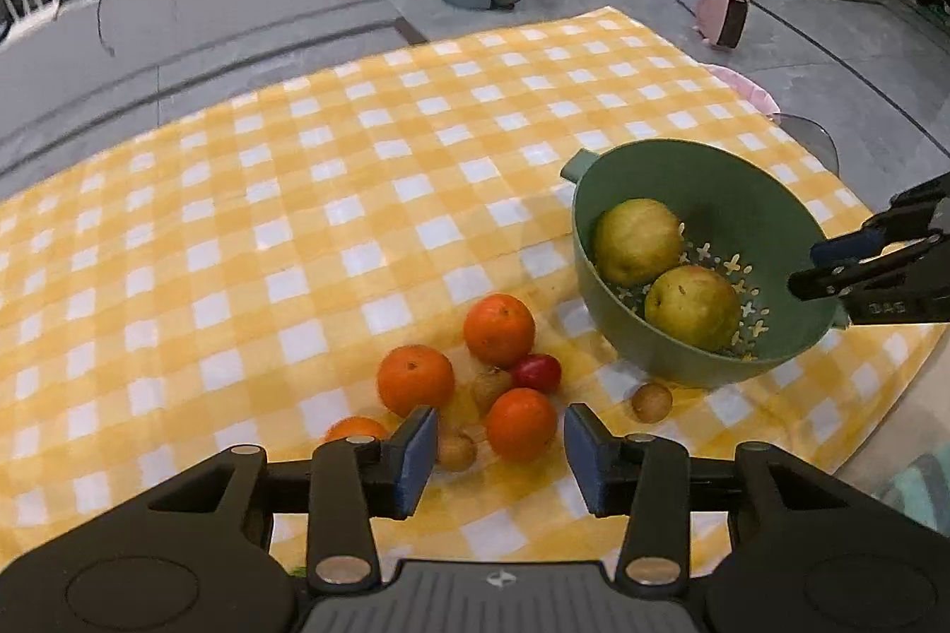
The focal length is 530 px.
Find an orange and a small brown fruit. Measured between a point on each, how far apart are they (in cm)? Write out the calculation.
Orange: pixel (499, 328), depth: about 32.6 cm
Small brown fruit: pixel (491, 382), depth: about 31.9 cm
Difference across the image: about 3.3 cm
Depth difference = 32.6 - 31.9 = 0.7 cm
Total distance = sqrt(difference across the image^2 + depth difference^2) = sqrt(3.3^2 + 0.7^2) = 3.4 cm
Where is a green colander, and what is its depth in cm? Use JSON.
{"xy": [746, 229], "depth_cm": 39.7}
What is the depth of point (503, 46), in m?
0.601
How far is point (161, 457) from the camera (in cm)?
28.2
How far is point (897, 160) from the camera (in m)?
1.305
